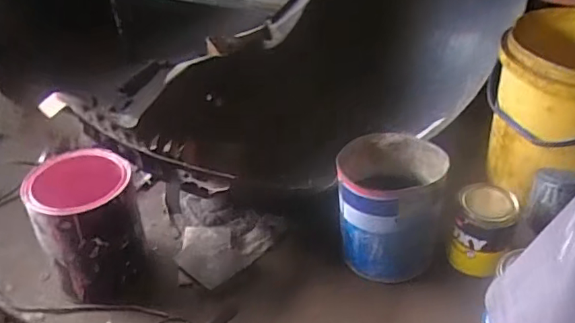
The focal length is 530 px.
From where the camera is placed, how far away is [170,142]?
112.1cm

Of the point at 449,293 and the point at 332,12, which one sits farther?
the point at 332,12

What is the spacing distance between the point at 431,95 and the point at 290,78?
315mm

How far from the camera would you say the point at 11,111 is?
1.112 metres

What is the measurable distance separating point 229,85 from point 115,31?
62.4 centimetres

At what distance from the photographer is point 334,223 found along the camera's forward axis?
0.978m

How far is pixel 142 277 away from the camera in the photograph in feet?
3.011

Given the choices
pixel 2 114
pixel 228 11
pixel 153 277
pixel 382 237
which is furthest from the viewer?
pixel 228 11

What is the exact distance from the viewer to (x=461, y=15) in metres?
1.075

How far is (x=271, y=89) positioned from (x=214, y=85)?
0.532ft

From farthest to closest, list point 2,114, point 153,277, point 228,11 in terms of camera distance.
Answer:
point 228,11 > point 2,114 > point 153,277

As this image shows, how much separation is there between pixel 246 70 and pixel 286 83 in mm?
141

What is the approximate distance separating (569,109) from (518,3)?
0.963ft

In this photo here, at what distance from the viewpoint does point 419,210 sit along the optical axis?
813 mm

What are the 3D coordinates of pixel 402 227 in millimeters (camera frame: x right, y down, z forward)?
(177, 101, 822)

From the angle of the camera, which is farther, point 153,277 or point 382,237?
point 153,277

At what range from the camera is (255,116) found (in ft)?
4.037

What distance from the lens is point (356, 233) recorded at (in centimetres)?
84.9

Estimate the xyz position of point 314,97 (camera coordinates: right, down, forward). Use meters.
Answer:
(0.065, -0.154, 1.282)

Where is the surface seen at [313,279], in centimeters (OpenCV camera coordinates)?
(4.4, 20.0, 90.6)

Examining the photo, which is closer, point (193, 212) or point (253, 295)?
point (253, 295)

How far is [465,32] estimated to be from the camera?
1.091 metres

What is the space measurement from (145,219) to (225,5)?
0.578m
